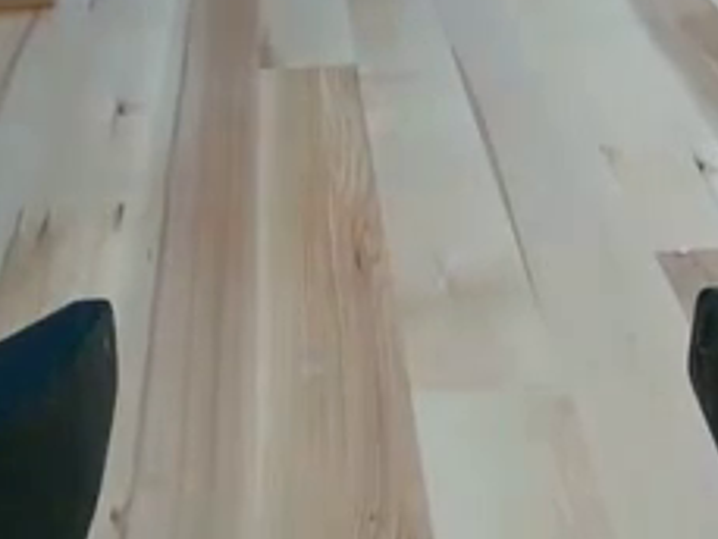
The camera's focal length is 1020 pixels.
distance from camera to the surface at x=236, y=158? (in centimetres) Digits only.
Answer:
42.7
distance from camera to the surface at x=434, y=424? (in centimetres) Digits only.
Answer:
30.6
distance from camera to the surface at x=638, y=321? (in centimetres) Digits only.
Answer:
34.1
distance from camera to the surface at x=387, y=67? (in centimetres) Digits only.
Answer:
48.8
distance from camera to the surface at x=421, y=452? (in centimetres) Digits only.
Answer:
29.7
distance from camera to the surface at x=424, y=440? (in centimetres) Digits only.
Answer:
30.2
